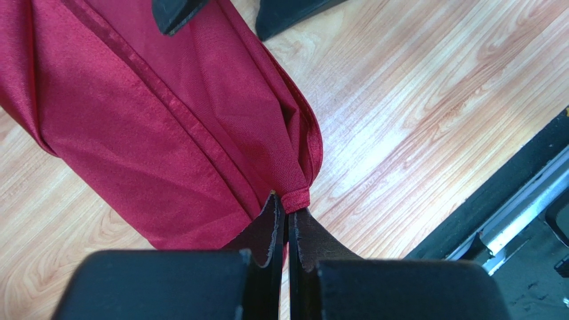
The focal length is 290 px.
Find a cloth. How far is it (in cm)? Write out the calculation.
Location: (172, 116)
Edge pixels: (20, 124), (317, 124)
Size in pixels = 317 − 20 = 297 px
Actual size ≈ 19.3 cm
Distance = focal length × actual size ÷ size in pixels = 290 × 19.3 ÷ 297 = 18.8 cm
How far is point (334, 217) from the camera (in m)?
0.21
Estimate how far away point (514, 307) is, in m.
0.23
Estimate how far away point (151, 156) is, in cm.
19.5
